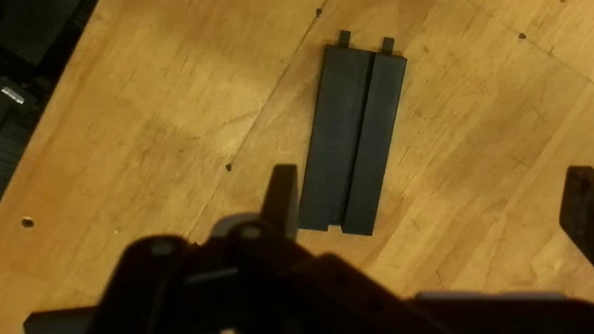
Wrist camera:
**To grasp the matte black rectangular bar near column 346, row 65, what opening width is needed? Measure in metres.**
0.038 metres

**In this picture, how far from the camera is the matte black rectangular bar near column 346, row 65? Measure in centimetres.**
39.3 centimetres

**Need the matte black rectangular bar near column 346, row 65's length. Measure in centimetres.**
15.5 centimetres

